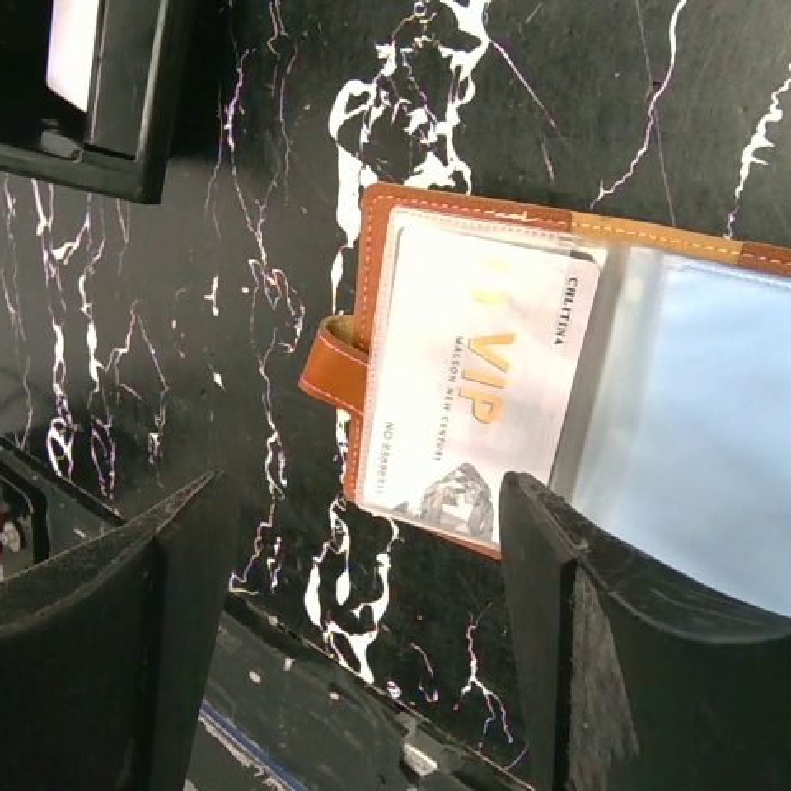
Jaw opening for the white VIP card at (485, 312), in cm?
about 5.7 cm
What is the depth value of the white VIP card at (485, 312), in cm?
about 19.1 cm
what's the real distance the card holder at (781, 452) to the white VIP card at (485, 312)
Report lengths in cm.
about 7.9 cm
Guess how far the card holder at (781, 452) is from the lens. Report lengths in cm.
about 15.8 cm
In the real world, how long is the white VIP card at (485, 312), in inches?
about 3.5 in
